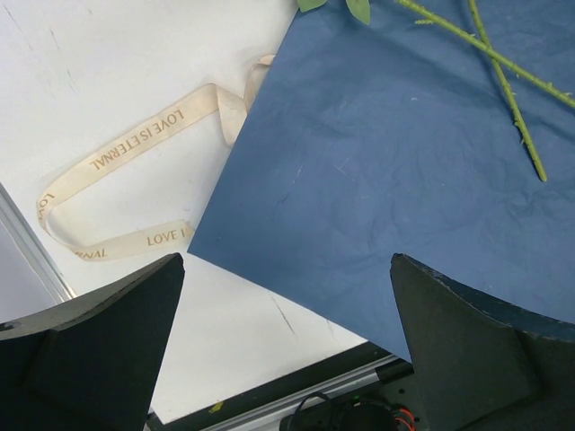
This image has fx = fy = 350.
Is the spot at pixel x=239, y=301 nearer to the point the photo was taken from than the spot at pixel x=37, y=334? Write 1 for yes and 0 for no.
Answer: 0
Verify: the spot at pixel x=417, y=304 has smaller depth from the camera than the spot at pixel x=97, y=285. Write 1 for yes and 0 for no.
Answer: 1
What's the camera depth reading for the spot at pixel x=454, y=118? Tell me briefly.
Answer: The camera is 31.6 cm from the spot at pixel x=454, y=118.
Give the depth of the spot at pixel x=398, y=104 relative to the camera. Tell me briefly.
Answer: Roughly 31.7 cm from the viewpoint.
